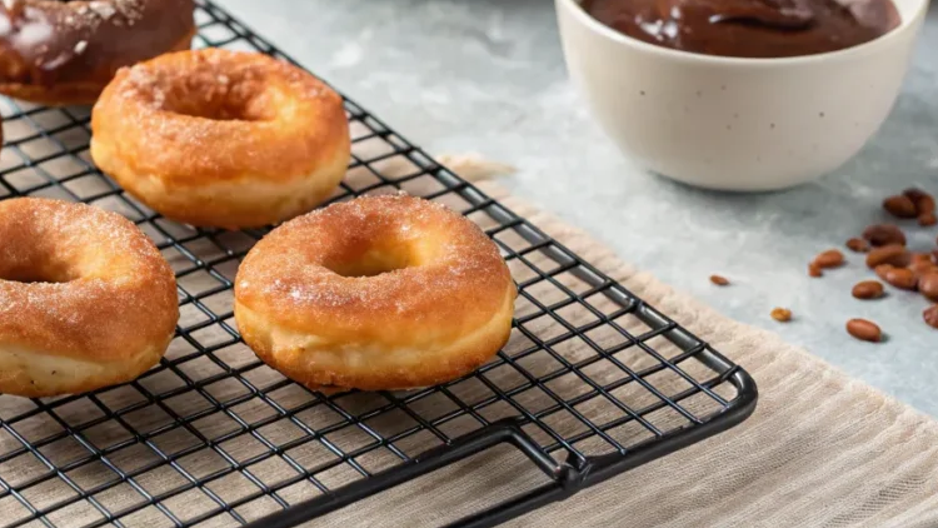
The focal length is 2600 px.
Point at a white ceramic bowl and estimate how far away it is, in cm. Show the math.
Location: (731, 90)
Endpoints: (567, 63), (913, 45)
Size in the image = sqrt((913 - 567)**2 + (63 - 45)**2) = 346 px
Real size ~ 10.8 cm
Distance = focal length * real size / size in the image = 2600 * 10.8 / 346 = 81.2 cm
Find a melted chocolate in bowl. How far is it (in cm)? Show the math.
Location: (746, 9)
Endpoints: (582, 4), (897, 11)
Size in the image = sqrt((897 - 582)**2 + (11 - 4)**2) = 315 px
Real size ~ 9.8 cm
Distance = focal length * real size / size in the image = 2600 * 9.8 / 315 = 80.9 cm
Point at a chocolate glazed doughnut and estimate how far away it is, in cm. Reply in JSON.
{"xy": [68, 18], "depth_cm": 83.7}
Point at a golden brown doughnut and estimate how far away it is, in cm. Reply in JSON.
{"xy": [35, 298], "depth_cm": 70.4}
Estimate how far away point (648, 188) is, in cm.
84.2
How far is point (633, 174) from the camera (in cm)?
84.9
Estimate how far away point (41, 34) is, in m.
0.835
